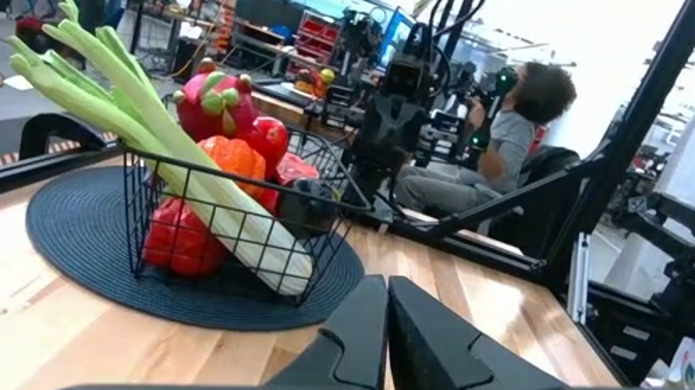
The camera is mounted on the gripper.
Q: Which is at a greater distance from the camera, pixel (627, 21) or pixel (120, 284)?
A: Pixel (627, 21)
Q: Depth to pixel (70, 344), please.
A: 310 millimeters
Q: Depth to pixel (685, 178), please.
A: 2806 millimeters
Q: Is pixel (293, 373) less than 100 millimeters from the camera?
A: Yes
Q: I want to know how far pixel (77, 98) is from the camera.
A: 334 millimeters
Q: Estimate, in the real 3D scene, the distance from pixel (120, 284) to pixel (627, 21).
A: 5613 millimeters
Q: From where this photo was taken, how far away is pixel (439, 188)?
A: 2095 millimeters
